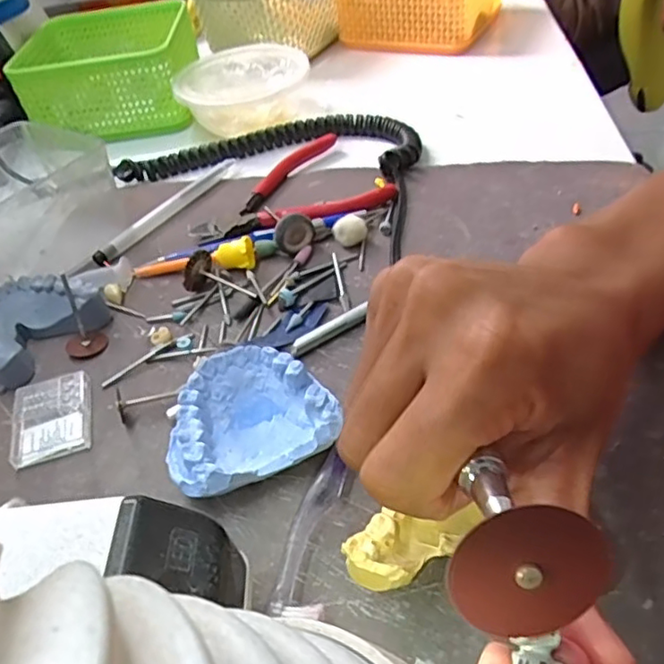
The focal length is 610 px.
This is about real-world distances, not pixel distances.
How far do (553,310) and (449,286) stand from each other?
0.112ft

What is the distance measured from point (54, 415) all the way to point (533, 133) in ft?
1.758

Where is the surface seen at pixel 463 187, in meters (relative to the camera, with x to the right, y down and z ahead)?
(0.084, -0.092, 0.387)

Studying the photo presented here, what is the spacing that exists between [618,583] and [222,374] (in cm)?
17.1

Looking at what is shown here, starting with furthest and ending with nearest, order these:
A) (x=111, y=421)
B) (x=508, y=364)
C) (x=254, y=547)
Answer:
(x=111, y=421) → (x=254, y=547) → (x=508, y=364)

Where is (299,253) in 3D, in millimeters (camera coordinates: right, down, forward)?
(-19, -45, 351)

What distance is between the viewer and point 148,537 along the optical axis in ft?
0.550

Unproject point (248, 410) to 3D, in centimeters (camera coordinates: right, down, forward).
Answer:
(-3.6, 3.4, 26.5)

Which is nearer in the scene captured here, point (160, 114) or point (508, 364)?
point (508, 364)

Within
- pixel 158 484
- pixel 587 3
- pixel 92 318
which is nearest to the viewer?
pixel 158 484

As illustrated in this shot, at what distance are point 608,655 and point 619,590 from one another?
0.083 meters

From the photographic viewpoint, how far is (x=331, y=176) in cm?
42.1

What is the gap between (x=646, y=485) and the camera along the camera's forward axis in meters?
0.228

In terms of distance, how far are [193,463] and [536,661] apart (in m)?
0.146

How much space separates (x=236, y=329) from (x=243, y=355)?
0.183 feet

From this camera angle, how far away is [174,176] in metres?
0.449

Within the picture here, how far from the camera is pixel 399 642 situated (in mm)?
200

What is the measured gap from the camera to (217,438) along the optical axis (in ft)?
0.830

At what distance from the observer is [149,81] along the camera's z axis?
1.542 ft

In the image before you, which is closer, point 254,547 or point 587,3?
point 254,547

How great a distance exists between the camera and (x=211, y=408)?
25.9 cm

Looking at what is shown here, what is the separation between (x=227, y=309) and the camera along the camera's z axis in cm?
32.9

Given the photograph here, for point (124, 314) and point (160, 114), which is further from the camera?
point (160, 114)
